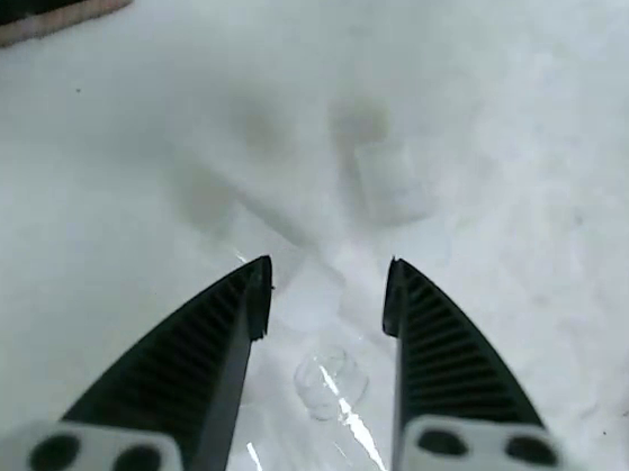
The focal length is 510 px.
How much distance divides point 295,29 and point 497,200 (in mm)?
100

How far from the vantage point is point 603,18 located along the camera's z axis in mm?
201

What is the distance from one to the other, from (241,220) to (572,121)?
13.8 centimetres

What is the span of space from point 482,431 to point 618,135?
0.180m

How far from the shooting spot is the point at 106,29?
0.151 meters

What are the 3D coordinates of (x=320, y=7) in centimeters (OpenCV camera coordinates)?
(0.2, -7.6, 16.7)

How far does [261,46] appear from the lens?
0.538 feet

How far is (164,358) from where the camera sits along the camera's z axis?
9.8cm

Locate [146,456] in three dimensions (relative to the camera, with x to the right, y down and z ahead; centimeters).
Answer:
(-2.4, 3.2, 7.4)

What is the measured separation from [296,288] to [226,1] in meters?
0.097

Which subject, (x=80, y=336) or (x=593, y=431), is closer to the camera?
(x=80, y=336)

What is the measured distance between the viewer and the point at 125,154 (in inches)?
6.18

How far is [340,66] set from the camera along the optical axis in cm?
17.2

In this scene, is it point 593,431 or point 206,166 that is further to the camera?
point 593,431

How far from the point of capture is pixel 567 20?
19.6cm

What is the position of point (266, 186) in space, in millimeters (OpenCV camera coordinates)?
(-16, -17, 171)

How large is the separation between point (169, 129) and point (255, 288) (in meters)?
0.065

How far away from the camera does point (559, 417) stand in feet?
0.727

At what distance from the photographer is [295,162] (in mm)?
172

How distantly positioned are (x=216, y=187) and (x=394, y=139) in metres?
0.066
